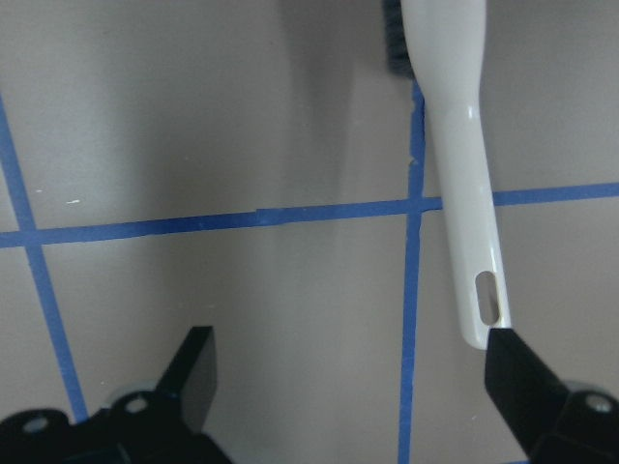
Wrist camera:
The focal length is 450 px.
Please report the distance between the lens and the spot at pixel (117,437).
9.0 cm
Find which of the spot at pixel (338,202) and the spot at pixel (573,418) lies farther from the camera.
The spot at pixel (338,202)
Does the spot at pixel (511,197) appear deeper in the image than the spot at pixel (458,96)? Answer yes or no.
Yes
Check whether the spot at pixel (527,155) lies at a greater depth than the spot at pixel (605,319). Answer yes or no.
No
